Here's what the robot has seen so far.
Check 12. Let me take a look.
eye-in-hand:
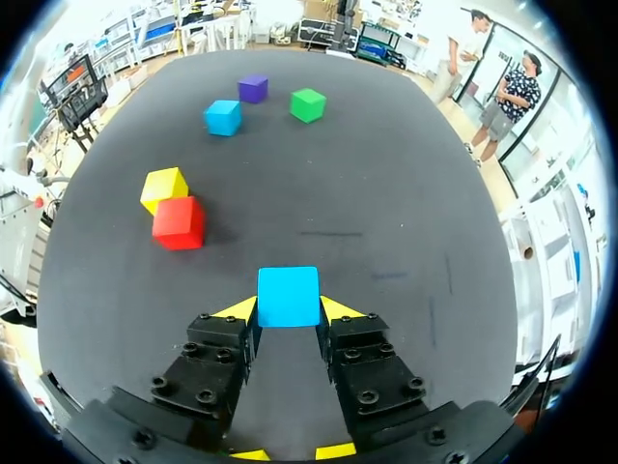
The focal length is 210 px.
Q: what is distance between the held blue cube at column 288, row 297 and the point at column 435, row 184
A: Somewhere around 22.8 centimeters.
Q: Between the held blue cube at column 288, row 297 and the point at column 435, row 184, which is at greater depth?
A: The point at column 435, row 184 sits farther back.
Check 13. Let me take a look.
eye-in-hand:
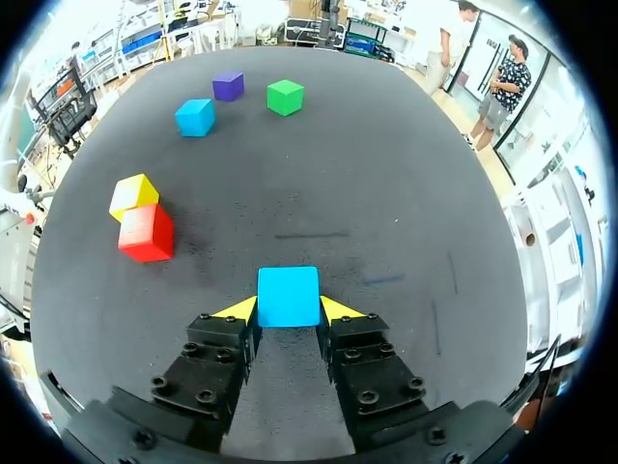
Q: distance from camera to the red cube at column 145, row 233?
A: About 10.1 centimeters.
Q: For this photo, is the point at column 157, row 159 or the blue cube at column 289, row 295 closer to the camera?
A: the blue cube at column 289, row 295
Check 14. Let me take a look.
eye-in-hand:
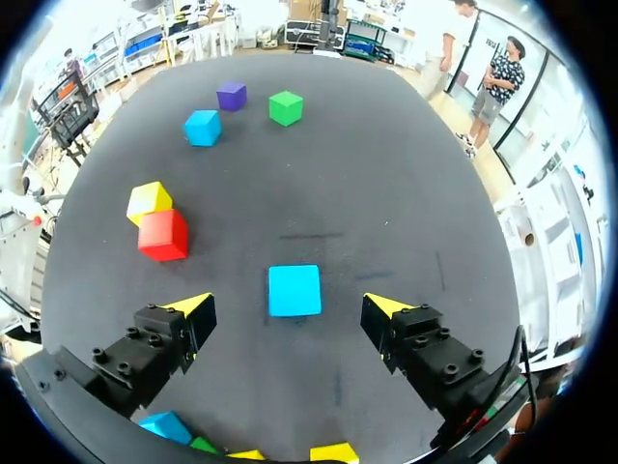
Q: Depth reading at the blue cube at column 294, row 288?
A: Close to 11.6 centimeters.
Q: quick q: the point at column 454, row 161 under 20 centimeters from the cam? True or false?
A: False.
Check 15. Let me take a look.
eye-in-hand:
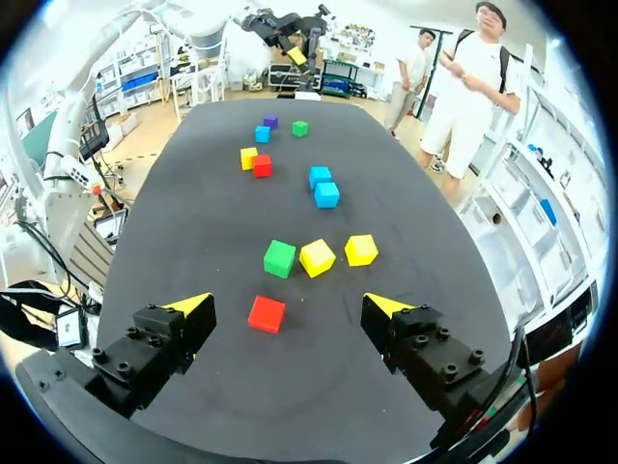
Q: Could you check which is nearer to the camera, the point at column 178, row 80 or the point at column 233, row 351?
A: Closer: the point at column 233, row 351
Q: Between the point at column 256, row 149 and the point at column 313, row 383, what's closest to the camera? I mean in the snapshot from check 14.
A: the point at column 313, row 383
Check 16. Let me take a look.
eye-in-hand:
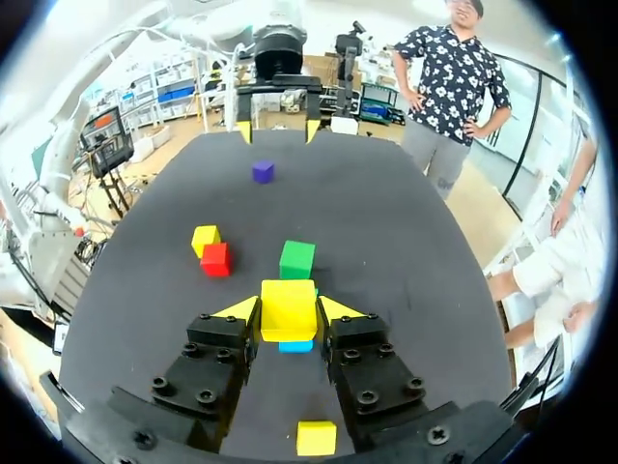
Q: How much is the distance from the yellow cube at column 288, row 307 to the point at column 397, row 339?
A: It's about 16.8 centimeters.
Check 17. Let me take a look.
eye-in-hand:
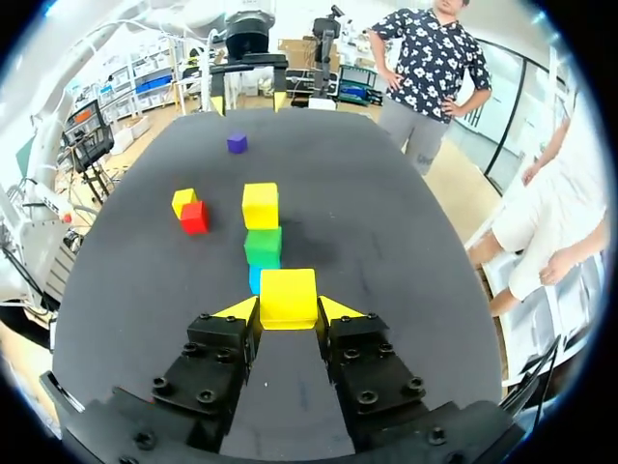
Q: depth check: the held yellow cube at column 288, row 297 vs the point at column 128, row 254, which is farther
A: The point at column 128, row 254 is further.
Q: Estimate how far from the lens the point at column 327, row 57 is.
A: 170.3 centimeters.
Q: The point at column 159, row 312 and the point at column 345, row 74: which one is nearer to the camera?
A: The closer one is the point at column 159, row 312.
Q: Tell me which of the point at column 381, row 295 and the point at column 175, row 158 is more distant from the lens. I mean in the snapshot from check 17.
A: The point at column 175, row 158 is the farther one.
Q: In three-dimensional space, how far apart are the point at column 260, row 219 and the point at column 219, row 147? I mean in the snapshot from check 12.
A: Around 9.9 centimeters, point to point.
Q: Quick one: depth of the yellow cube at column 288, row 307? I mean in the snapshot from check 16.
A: Roughly 10.0 centimeters from the viewpoint.
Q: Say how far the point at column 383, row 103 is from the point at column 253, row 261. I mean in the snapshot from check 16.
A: 405.6 centimeters
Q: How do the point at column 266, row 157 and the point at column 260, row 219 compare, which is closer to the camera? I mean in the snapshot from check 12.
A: Going with the point at column 260, row 219.
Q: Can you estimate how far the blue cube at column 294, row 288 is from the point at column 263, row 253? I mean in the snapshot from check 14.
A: Straight line: 4.8 centimeters.
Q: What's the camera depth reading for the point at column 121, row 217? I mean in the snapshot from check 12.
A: Roughly 14.6 centimeters.
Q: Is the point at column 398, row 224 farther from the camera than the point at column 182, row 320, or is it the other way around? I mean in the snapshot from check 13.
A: I think the point at column 398, row 224.
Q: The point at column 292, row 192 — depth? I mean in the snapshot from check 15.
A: It's 34.2 centimeters away.
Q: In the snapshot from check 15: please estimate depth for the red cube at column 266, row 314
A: Estimated at 18.5 centimeters.
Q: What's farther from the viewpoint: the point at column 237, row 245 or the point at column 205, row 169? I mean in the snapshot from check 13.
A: The point at column 205, row 169, by depth.
